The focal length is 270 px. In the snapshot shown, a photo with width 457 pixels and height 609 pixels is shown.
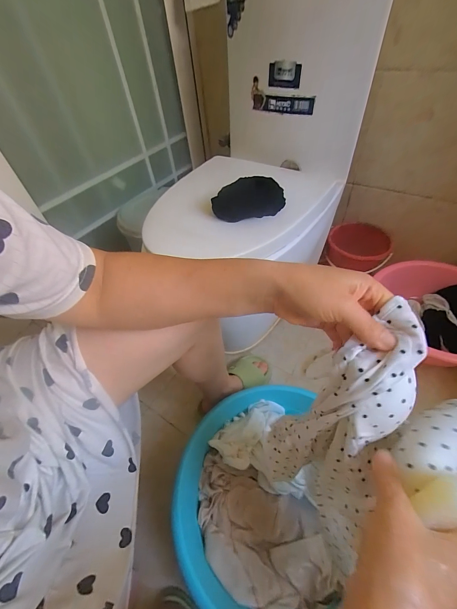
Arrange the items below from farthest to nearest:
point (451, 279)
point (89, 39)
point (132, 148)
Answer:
point (132, 148) → point (451, 279) → point (89, 39)

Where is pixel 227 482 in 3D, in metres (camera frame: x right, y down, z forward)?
(-0.001, 0.382, 0.572)

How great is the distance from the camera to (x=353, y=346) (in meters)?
0.229

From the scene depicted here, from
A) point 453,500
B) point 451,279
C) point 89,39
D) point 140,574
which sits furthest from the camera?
point 451,279

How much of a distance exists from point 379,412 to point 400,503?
62mm

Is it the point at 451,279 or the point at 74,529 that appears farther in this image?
the point at 451,279

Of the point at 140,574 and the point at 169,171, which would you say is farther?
the point at 169,171

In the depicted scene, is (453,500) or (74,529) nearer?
(453,500)

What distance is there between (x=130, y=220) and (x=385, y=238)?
86.5cm

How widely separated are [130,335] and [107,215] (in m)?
0.709

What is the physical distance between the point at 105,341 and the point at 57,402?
0.351 ft

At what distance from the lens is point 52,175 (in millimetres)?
758

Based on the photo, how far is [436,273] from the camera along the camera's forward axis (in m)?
0.876

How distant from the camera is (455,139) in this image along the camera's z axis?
0.718 metres

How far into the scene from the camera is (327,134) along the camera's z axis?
721 mm

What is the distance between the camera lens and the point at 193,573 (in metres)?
0.433

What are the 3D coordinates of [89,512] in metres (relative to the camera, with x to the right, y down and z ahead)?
(-0.204, 0.307, 0.394)

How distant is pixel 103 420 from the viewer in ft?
1.265

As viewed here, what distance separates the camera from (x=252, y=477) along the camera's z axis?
1.897 ft

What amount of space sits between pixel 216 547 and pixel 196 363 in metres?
0.353

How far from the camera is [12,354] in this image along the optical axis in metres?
0.366

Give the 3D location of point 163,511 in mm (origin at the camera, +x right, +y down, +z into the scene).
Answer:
(-156, 496, 640)

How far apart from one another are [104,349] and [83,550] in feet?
0.892
